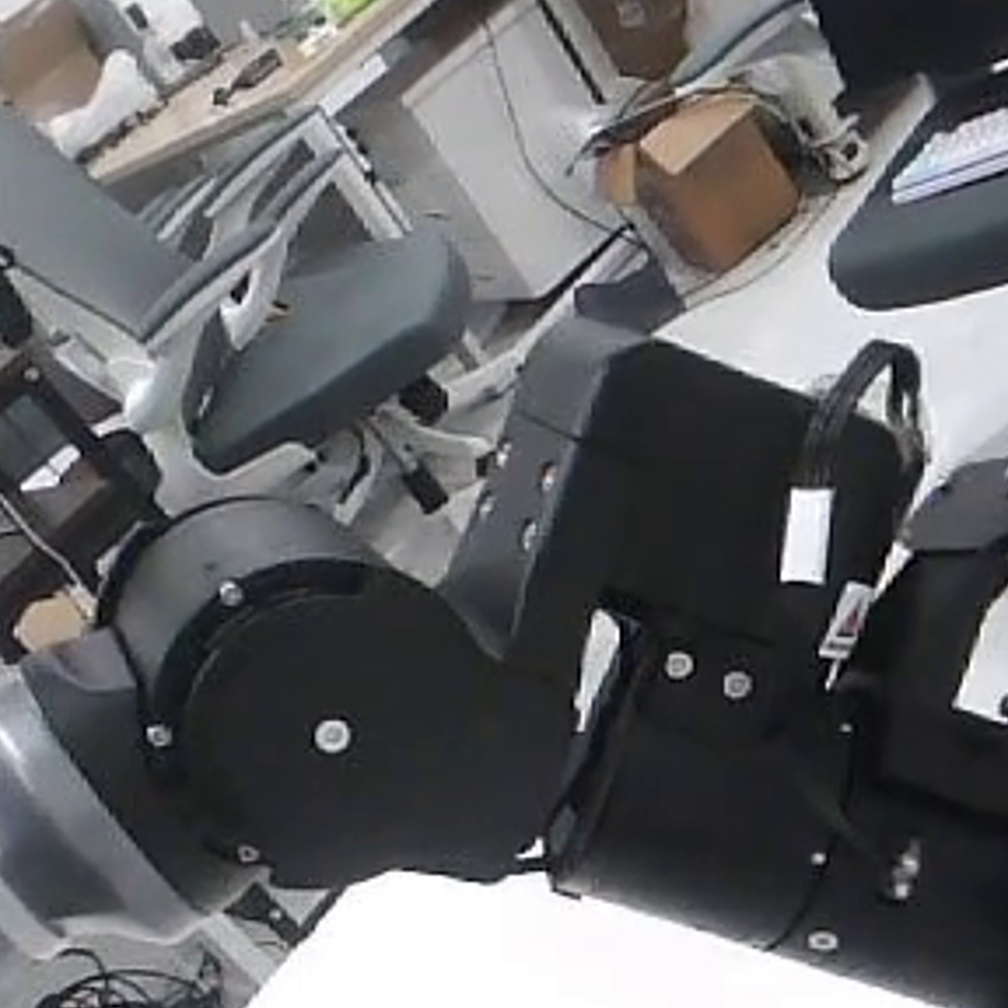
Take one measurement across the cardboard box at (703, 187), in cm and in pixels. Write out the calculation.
Physical size ≈ 30.8 cm
Edges: (662, 119), (745, 257)
Apparent size = √((745 − 662)² + (257 − 119)²) = 161 px
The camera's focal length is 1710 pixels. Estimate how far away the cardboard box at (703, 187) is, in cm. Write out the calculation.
Depth = focal length × physical size ÷ apparent size = 1710 × 30.8 ÷ 161 = 327.1 cm
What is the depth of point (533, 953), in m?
0.758
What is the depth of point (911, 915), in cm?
34.4
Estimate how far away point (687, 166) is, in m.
3.313
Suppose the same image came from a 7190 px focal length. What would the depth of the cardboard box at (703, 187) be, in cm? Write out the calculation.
Depth = focal length × physical size ÷ apparent size = 7190 × 30.8 ÷ 161 = 1375.5 cm
